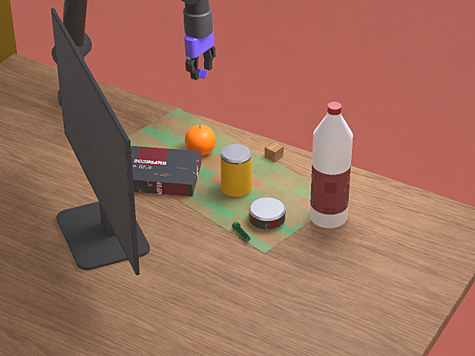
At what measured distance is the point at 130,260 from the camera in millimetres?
2522

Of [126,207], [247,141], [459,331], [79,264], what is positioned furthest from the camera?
[459,331]

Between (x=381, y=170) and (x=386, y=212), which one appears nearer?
(x=386, y=212)

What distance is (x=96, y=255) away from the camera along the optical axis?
270.5 centimetres

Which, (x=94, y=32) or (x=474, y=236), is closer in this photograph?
(x=474, y=236)

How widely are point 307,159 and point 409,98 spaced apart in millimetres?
1825

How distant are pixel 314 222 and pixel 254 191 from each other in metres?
0.182

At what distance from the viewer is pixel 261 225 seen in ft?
9.108

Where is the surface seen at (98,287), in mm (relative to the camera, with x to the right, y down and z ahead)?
(-303, 239, 2636)

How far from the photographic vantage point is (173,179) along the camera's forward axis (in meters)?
2.880

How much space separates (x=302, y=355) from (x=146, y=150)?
751 millimetres

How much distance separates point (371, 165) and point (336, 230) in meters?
1.631

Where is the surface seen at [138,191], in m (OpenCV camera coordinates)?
(-0.238, 0.033, 2.900)

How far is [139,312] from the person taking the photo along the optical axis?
2.573 meters

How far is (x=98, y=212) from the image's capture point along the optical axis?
2.827 metres

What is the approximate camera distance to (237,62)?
4.955 meters

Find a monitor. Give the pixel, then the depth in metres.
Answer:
(99,165), 2.600 metres

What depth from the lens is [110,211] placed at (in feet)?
8.532
